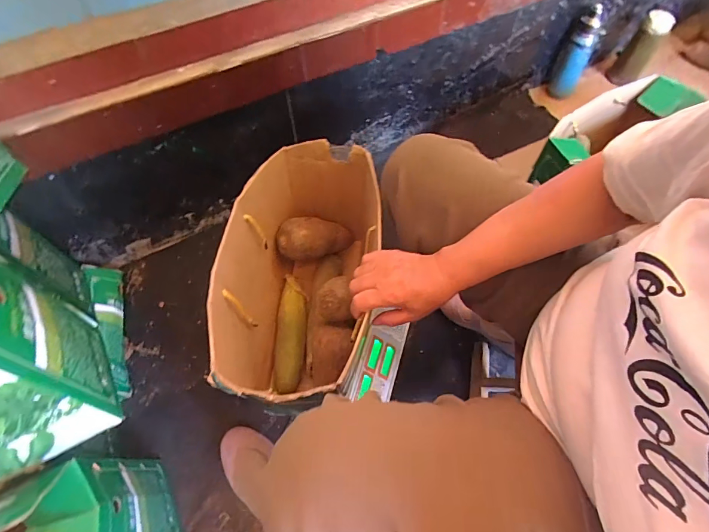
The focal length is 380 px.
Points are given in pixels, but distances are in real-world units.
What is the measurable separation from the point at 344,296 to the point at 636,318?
37.5cm

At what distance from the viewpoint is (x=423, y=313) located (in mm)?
445

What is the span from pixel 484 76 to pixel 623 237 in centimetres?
71.4

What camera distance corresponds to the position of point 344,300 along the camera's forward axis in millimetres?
568

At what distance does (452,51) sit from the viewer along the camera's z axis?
0.84 m

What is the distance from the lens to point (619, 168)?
1.042 feet

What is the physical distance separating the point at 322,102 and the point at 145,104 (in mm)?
339

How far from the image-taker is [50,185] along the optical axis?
2.080ft

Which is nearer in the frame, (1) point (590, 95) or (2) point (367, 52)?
(2) point (367, 52)

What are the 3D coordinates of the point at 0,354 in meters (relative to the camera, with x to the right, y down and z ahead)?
(-0.290, 0.073, 0.317)

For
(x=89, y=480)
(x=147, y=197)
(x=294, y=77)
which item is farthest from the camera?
(x=147, y=197)

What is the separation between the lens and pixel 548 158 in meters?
0.73

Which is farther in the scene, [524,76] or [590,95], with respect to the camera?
[590,95]

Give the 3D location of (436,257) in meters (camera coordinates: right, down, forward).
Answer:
(0.098, -0.010, 0.449)

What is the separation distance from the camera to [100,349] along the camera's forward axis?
0.50 m

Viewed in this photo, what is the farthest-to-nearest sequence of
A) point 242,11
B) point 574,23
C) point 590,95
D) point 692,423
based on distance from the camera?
1. point 590,95
2. point 574,23
3. point 242,11
4. point 692,423

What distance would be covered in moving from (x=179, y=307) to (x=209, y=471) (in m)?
0.33

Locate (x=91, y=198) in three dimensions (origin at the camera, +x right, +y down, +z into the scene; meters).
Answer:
(-0.471, -0.122, 0.688)

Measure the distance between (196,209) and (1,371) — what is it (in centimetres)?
56.9

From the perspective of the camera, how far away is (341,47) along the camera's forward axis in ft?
2.20

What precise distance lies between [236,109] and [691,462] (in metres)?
0.71

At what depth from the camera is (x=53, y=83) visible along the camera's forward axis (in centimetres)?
51.6

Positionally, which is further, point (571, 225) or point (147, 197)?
point (147, 197)
